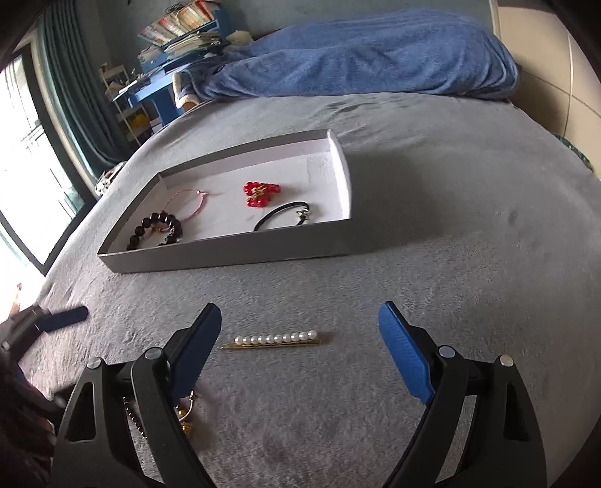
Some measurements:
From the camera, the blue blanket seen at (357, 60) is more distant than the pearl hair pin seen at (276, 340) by 17.1 inches.
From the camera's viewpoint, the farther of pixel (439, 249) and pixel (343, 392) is pixel (439, 249).
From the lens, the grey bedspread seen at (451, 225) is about 7.1 inches away.
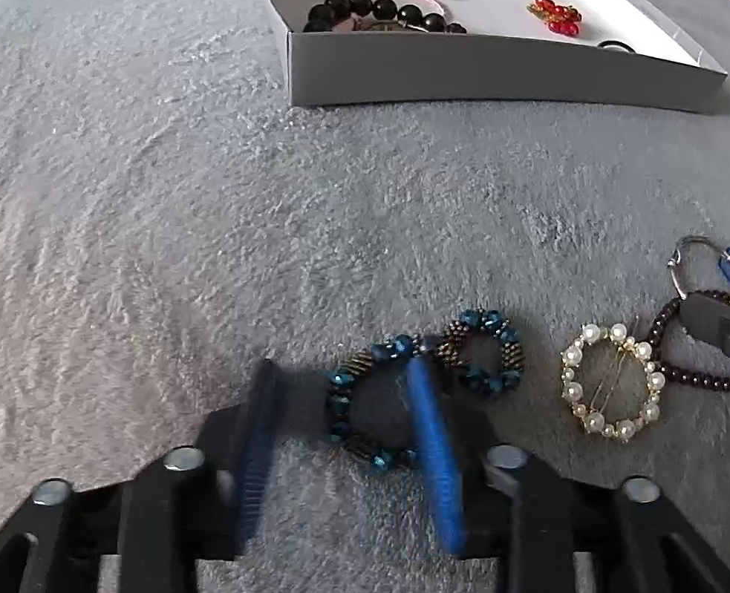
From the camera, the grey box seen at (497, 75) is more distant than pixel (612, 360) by 1.9 inches.
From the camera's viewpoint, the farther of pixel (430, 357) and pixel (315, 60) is pixel (315, 60).
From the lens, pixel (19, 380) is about 4.2 inches away.
